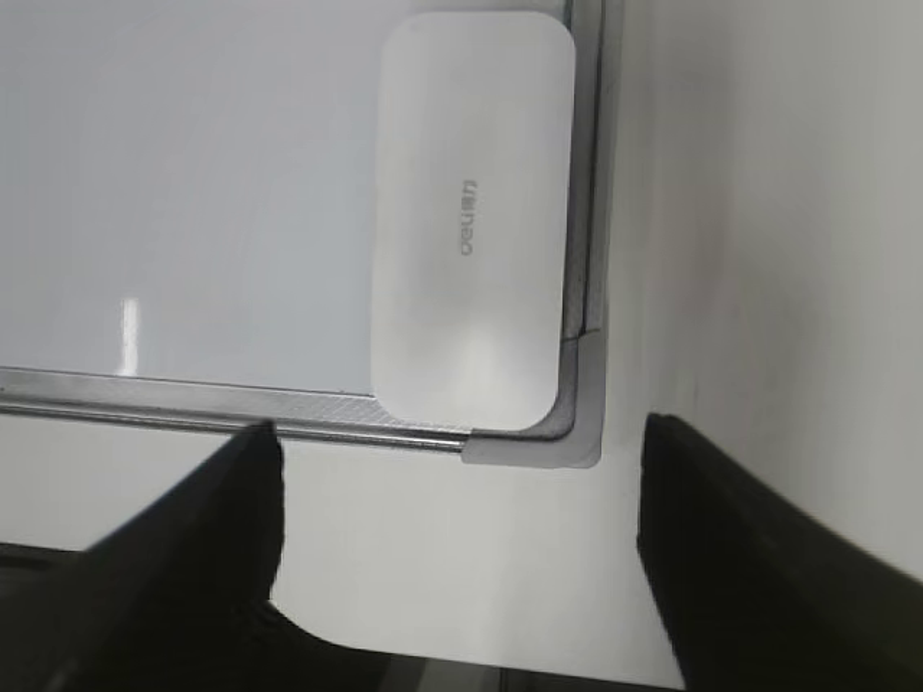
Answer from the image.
<question>In the end effector's frame, what is the left/right and up/down move toward the blackboard at (188, 188)?</question>
<answer>left by 9.8 cm and up by 0.8 cm</answer>
<question>Figure out the three-component gripper-frame offset to the eraser at (473, 221).</question>
<answer>right by 0.8 cm, up by 0.7 cm and forward by 12.3 cm</answer>
<question>For alignment with the grey corner cap at (577, 420), is a rightward move of the end effector required? Reply YES or NO.</question>
<answer>YES</answer>
<question>Depth reading at the blackboard at (188, 188)?</question>
<answer>approximately 26.6 cm</answer>
<question>how far ahead along the gripper direction is the grey corner cap at (577, 420)</question>
<answer>approximately 10.4 cm</answer>
